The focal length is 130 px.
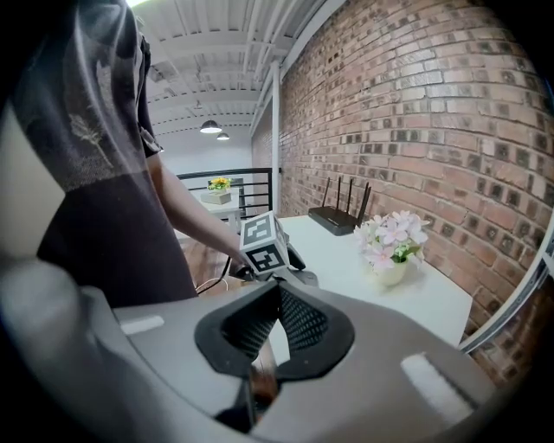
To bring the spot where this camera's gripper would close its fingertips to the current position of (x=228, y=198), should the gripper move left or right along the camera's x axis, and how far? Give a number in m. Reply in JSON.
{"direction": "left", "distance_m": 0.406}

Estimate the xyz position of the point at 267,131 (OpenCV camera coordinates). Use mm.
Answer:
(-268, -1779, 2413)

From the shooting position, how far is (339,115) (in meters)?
0.670

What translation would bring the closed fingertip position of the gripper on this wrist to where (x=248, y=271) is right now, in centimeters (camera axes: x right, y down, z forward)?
(-6.0, 5.9, 15.3)

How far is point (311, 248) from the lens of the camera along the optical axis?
46.0 cm

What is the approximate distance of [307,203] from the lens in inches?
49.71

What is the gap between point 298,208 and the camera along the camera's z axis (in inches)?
59.19

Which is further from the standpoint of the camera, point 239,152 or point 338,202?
point 239,152

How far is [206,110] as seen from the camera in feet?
10.400

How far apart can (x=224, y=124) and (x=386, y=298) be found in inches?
221.32

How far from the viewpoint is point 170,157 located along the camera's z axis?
3.776 meters

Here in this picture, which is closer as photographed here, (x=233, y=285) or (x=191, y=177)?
(x=233, y=285)

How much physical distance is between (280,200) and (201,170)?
396.8 cm

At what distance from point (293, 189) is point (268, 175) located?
21.52 inches

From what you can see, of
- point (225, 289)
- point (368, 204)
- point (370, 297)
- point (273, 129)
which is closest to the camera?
point (370, 297)

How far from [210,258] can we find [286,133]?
187.4 centimetres

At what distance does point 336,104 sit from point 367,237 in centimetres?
89.6

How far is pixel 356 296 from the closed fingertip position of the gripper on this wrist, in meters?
0.290

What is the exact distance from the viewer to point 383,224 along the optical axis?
0.887 feet

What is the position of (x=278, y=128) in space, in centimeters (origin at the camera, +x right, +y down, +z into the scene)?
(-3.3, -115.9, 150.0)

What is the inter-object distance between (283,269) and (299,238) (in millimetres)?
293

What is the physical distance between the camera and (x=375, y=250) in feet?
0.831

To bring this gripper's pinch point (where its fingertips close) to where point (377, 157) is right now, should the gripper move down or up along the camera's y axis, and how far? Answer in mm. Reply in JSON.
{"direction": "up", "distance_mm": 340}

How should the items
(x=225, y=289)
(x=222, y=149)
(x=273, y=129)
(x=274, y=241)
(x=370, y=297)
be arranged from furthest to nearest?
(x=222, y=149) → (x=273, y=129) → (x=225, y=289) → (x=370, y=297) → (x=274, y=241)

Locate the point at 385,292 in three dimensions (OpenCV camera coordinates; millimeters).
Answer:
(279, 198, 264)

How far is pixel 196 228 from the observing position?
242 millimetres

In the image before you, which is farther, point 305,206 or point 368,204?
point 305,206
